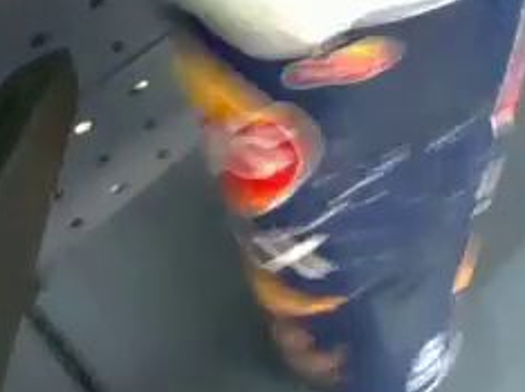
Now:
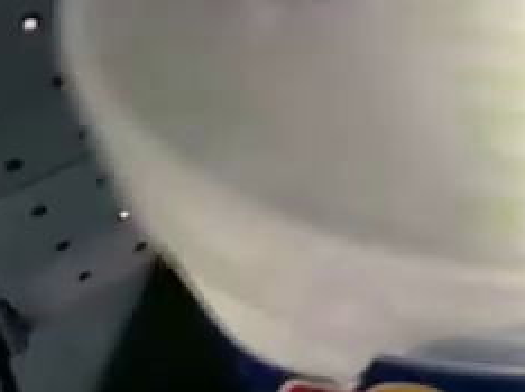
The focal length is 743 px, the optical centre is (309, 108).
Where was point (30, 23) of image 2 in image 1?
out of view
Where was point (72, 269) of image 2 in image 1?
[71, 211]
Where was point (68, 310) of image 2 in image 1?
[74, 246]
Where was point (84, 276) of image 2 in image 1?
[82, 216]
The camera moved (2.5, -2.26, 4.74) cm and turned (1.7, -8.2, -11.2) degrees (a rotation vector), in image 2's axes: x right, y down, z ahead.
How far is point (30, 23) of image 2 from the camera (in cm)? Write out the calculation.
Same point in image 1: out of view, so can't triangulate
Depth by eye ≈ 21.3 cm
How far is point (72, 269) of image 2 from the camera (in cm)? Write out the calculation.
Same point in image 1: (71, 211)
Lens distortion: small
Without the rotation = (71, 211) rotated by (-1.7, 8.2, 11.2) degrees = (166, 193)
Disparity in x = 166 - 72 = 94 px
Pixels from centre = 166 - 309 = -143 px
Depth = (focal length · move right - pixels from centre · move ahead) / disparity = (743 · 2.5 - (-143) · 4.74) / 94 = (1857.5 - (-677.82)) / 94 = 2535.32 / 94 = 27.0 cm
